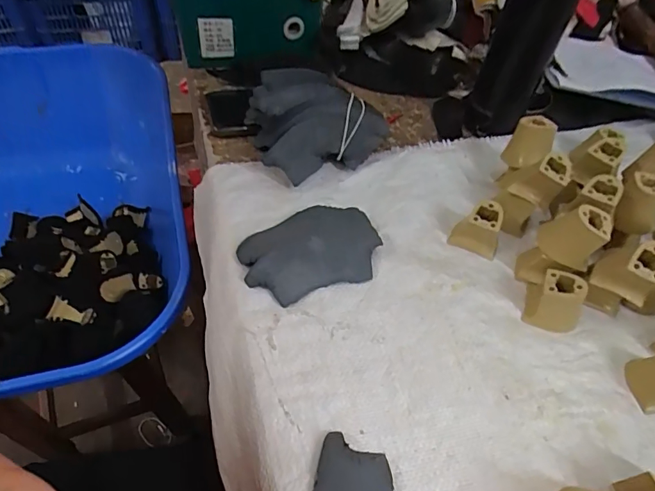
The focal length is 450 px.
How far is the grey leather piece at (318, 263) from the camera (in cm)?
40.0
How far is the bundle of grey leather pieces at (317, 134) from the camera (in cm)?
46.5
